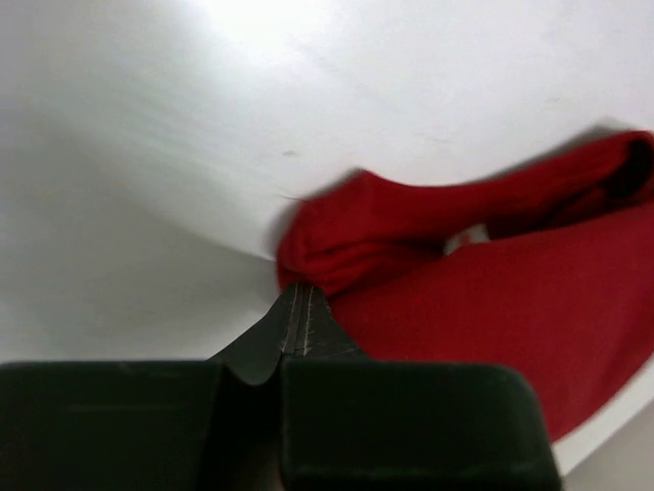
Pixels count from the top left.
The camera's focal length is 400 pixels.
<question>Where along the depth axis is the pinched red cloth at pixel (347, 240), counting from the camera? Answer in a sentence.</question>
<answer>The pinched red cloth at pixel (347, 240) has a depth from the camera of 15.7 centimeters.</answer>
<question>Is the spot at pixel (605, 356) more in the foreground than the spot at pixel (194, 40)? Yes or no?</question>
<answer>No.</answer>
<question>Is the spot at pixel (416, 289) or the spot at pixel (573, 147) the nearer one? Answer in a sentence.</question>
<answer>In this photo, of the spot at pixel (416, 289) and the spot at pixel (573, 147), the one closer to the camera is the spot at pixel (416, 289).</answer>
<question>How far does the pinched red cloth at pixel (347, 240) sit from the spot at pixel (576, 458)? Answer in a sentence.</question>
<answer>distance from the spot at pixel (576, 458) to the pinched red cloth at pixel (347, 240) is roughly 76.6 centimeters</answer>
